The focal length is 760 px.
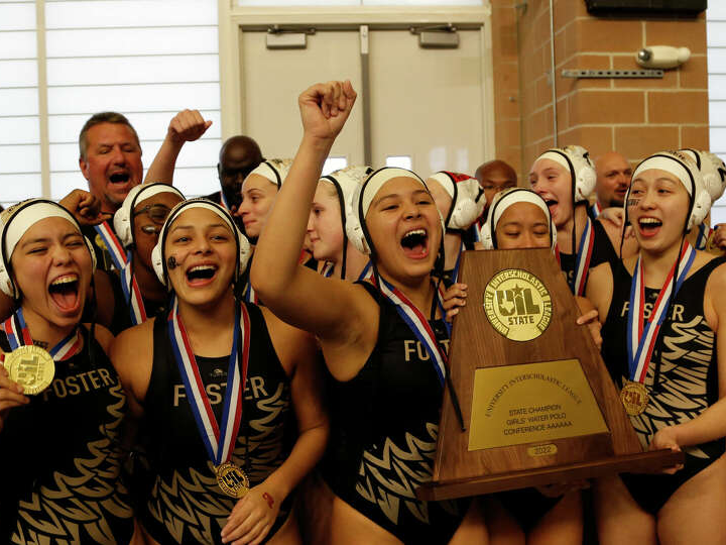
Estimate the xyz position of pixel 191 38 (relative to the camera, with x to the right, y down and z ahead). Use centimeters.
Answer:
(-158, -215, 704)

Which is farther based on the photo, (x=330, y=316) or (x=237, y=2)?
(x=237, y=2)

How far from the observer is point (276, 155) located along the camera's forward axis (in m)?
7.09

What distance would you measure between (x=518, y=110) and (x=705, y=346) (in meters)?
5.03

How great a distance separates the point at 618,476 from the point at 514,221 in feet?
3.39

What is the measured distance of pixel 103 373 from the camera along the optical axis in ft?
7.78

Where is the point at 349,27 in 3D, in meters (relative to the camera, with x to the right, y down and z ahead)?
(-0.13, -2.29, 7.09)

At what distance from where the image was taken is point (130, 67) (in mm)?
7050

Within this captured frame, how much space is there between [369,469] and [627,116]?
4.39 meters

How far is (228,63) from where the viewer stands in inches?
275

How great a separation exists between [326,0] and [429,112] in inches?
55.4

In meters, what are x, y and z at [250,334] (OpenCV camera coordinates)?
(-0.37, 0.20, 2.51)

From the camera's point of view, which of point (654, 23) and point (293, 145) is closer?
point (654, 23)

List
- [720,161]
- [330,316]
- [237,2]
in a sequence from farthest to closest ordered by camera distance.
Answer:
[237,2] > [720,161] > [330,316]

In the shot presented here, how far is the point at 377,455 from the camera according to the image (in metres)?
2.33

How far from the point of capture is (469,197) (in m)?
3.46

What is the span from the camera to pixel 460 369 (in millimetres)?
2216

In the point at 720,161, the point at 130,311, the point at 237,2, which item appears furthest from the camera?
the point at 237,2

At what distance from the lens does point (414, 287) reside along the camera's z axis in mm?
2485

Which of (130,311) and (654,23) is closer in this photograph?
(130,311)

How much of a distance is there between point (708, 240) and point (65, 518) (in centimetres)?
269

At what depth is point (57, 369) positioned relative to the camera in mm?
2324

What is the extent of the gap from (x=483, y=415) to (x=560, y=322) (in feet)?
1.33
